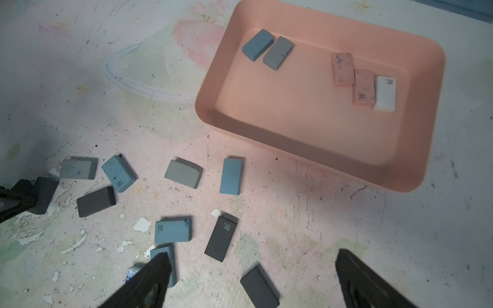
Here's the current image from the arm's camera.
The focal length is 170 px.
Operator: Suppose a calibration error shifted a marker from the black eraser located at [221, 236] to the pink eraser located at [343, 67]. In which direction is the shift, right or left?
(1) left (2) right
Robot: 2
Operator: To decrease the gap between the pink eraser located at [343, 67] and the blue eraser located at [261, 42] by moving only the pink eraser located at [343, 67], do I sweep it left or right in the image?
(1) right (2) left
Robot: 2
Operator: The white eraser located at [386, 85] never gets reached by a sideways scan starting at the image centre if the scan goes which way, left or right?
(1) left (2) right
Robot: 1
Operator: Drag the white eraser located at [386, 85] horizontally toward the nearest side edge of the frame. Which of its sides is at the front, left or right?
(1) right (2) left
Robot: 1
